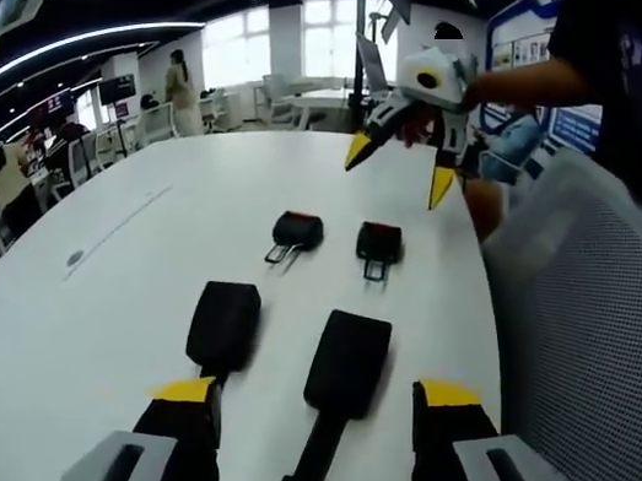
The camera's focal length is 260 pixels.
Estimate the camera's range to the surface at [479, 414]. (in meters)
0.07 meters or so.
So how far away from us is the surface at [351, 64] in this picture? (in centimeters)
It's 338 centimeters away.
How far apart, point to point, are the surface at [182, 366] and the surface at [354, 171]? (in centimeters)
Just about 44 centimeters.
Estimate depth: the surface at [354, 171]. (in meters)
It's 0.49 meters away.
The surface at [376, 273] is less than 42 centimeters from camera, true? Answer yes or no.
yes
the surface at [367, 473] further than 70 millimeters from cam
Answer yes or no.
yes
